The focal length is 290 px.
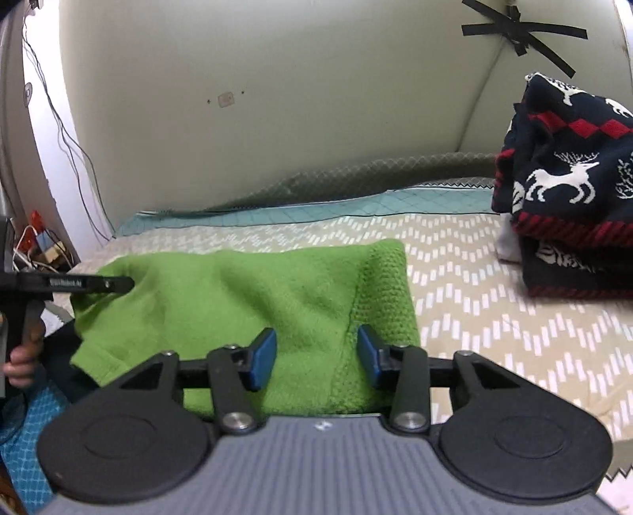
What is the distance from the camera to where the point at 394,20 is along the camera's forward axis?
0.319m

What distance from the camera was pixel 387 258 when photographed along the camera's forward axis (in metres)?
0.157

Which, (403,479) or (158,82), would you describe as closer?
(403,479)

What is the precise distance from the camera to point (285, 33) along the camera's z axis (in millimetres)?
362

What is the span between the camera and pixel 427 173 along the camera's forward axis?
404mm

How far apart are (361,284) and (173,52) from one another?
0.590 meters

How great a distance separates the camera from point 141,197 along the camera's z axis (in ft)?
2.062

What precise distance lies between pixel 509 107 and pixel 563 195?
30.9cm

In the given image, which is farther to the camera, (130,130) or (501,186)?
(130,130)

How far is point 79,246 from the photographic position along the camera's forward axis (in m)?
0.634

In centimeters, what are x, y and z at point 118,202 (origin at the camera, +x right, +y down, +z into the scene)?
(-58.3, -17.6, 66.8)

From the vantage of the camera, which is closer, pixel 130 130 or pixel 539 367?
pixel 539 367

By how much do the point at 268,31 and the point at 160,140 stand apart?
13.21 inches

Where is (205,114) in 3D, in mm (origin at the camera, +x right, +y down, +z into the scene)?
(-228, -286, 475)

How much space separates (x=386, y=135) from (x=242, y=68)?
0.275 meters

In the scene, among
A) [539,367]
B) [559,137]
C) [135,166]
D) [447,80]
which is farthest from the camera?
[135,166]

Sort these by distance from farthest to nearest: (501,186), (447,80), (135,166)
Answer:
(135,166), (447,80), (501,186)

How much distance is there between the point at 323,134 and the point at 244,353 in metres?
0.418

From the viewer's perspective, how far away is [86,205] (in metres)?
0.653

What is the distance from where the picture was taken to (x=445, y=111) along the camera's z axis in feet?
1.234

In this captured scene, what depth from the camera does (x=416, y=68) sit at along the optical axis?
0.353m

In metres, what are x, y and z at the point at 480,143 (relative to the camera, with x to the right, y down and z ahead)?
(0.243, -0.190, 0.385)

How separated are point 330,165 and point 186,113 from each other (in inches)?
12.57
